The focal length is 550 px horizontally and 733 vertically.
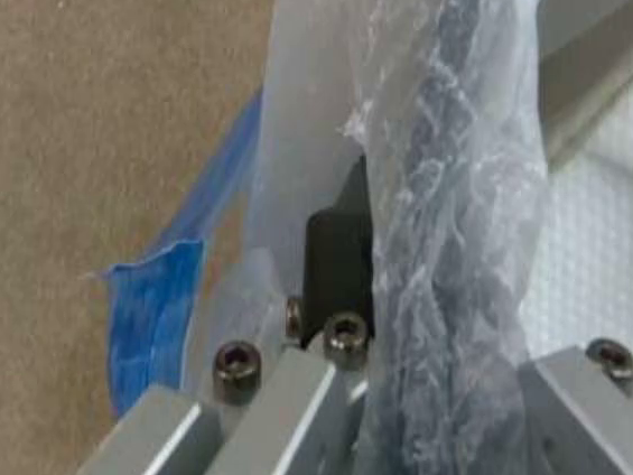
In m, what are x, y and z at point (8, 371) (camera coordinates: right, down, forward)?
(-0.216, 0.070, 0.389)

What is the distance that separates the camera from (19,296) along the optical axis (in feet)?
1.300

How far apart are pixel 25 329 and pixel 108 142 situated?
4.64 inches

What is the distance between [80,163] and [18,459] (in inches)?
6.41

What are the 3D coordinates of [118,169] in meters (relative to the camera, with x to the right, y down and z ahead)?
(-0.153, -0.040, 0.422)

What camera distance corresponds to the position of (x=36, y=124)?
41.3cm

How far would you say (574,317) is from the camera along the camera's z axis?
17.8 centimetres

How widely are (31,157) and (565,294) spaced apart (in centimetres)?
38.0

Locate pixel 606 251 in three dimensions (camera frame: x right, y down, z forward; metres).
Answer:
(0.095, 0.003, 0.176)

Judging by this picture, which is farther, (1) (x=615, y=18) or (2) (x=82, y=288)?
(2) (x=82, y=288)

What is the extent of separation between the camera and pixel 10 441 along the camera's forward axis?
1.258 feet

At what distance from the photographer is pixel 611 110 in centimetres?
16.9

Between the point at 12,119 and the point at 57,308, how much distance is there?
4.48 inches

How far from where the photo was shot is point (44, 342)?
395mm

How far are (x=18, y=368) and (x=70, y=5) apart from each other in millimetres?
215

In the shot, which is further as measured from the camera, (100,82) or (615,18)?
(100,82)

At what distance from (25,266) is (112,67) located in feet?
0.431

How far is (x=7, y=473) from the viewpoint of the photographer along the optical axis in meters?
0.381

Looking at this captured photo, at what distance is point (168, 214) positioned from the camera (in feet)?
1.390

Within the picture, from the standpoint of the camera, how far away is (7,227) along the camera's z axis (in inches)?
15.74
